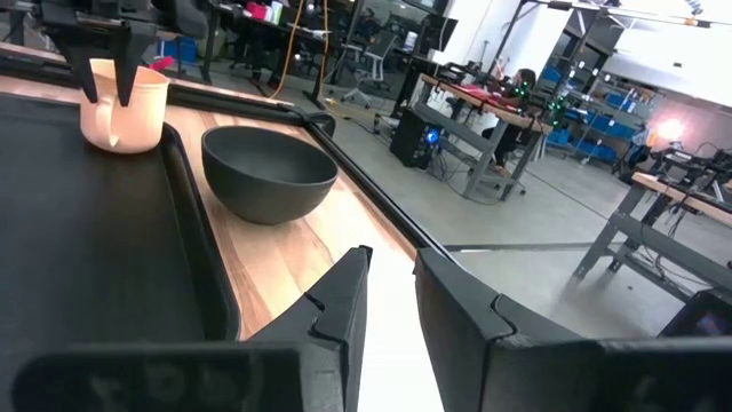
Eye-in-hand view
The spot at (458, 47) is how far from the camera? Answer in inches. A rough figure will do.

161 inches.

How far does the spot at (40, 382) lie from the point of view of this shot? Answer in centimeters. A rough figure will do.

3 centimeters.

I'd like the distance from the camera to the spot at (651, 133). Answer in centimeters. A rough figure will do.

449 centimeters.

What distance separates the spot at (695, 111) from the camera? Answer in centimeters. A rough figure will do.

423 centimeters.

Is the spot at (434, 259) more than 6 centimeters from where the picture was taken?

Yes.

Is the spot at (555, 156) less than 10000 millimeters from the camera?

Yes.

